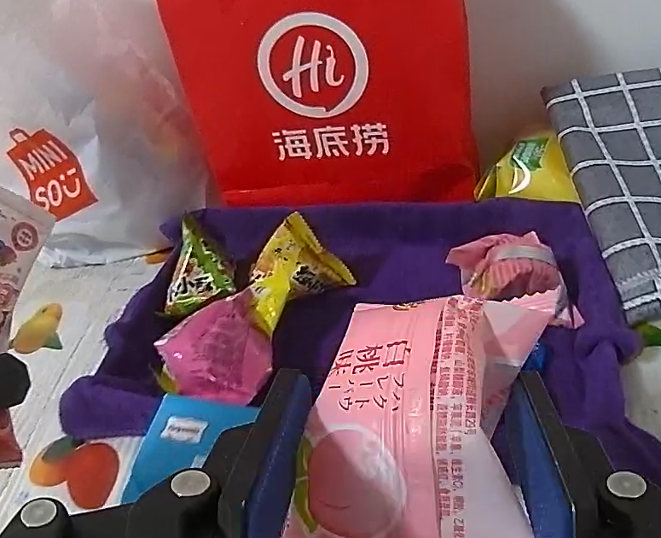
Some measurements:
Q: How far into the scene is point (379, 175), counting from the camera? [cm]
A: about 41.6 cm
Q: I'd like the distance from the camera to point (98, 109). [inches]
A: about 15.5 in
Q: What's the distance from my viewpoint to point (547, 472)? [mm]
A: about 80 mm
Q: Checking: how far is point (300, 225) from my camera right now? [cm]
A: about 36.6 cm
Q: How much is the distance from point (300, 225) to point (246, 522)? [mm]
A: about 300 mm
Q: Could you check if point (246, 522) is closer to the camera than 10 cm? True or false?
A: true
